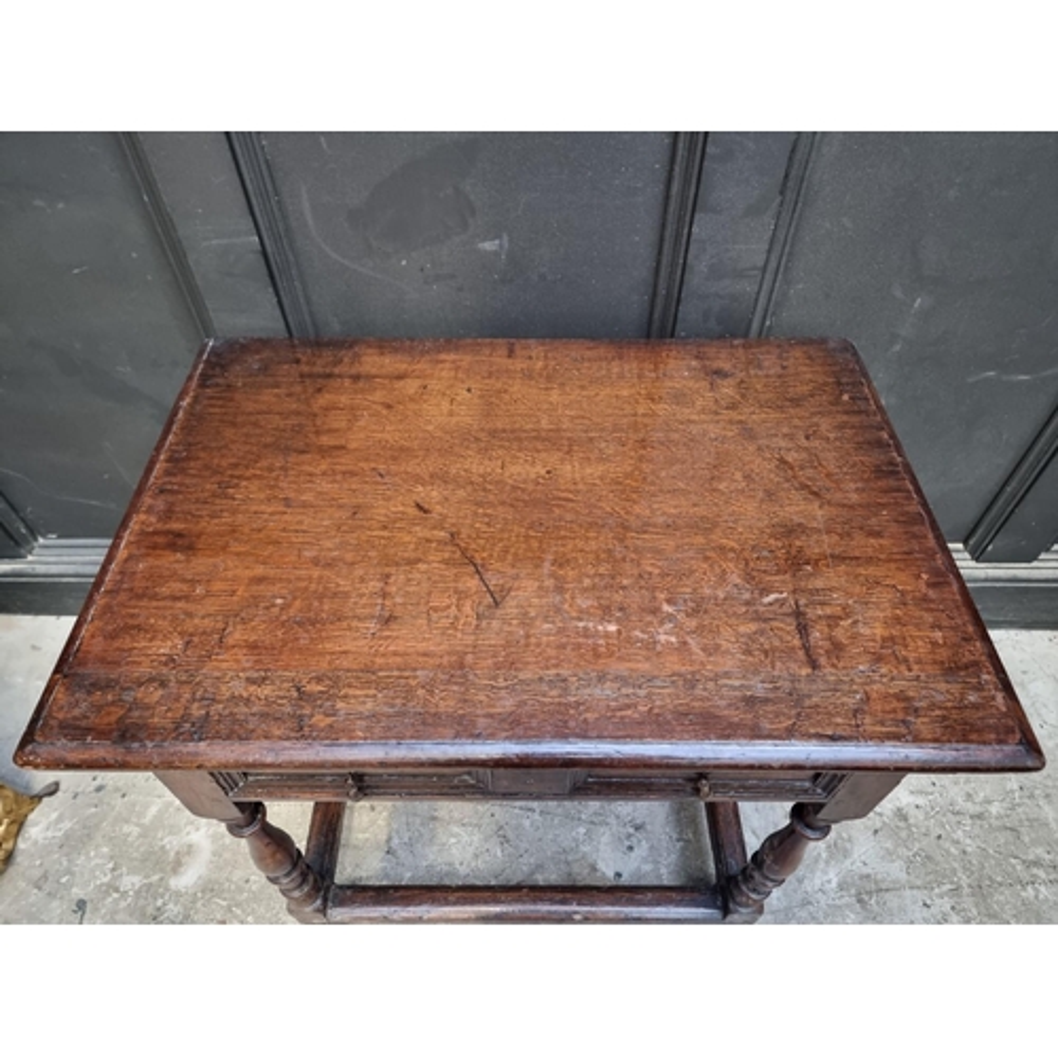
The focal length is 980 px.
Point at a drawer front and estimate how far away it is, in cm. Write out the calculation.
Position in the image: (538, 786)
Endpoints: (233, 786), (838, 781)
Size in pixels = sqrt((838 - 233)^2 + (786 - 781)^2) = 605 px
Physical size ≈ 61.3 cm
Depth = focal length * physical size / size in pixels = 980 * 61.3 / 605 = 99.3 cm
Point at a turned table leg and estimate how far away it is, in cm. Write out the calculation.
Position in the image: (803, 836)
Endpoints: (728, 902), (889, 773)
Size in pixels = sqrt((889 - 728)^2 + (902 - 773)^2) = 206 px
Physical size ≈ 23.6 cm
Depth = focal length * physical size / size in pixels = 980 * 23.6 / 206 = 112.3 cm
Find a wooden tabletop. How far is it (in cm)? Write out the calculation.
Position in the image: (525, 570)
Endpoints: (102, 570), (957, 578)
Size in pixels = sqrt((957 - 102)^2 + (578 - 570)^2) = 855 px
Physical size ≈ 81.1 cm
Depth = focal length * physical size / size in pixels = 980 * 81.1 / 855 = 93.0 cm
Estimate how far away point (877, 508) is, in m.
0.979
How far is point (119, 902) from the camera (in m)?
1.354
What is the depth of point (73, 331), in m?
1.279
